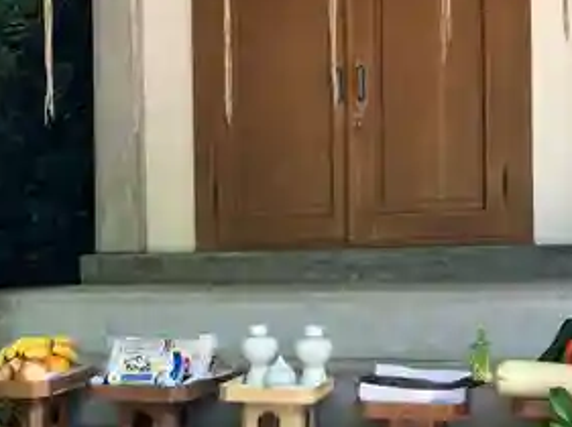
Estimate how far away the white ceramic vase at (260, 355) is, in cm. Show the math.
Edge pixels: (267, 327), (245, 382)
True span ≈ 12.6 cm
Span in the image = sqrt((267 - 245)^2 + (382 - 327)^2) = 59 px
Focal length ≈ 960 px
Depth = focal length * true span / span in the image = 960 * 12.6 / 59 = 205.0 cm
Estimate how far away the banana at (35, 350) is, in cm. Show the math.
Edge pixels: (20, 348), (51, 348)
True span ≈ 7.4 cm
Span in the image = 51 - 20 = 31 px
Depth = focal length * true span / span in the image = 960 * 7.4 / 31 = 229.2 cm
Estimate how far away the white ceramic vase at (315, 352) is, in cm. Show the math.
Edge pixels: (310, 324), (319, 385)
True span ≈ 13.1 cm
Span in the image = sqrt((319 - 310)^2 + (385 - 324)^2) = 62 px
Depth = focal length * true span / span in the image = 960 * 13.1 / 62 = 202.8 cm
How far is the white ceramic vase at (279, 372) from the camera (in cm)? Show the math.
Edge pixels: (280, 354), (280, 387)
True span ≈ 6.9 cm
Span in the image = 387 - 354 = 33 px
Depth = focal length * true span / span in the image = 960 * 6.9 / 33 = 200.7 cm
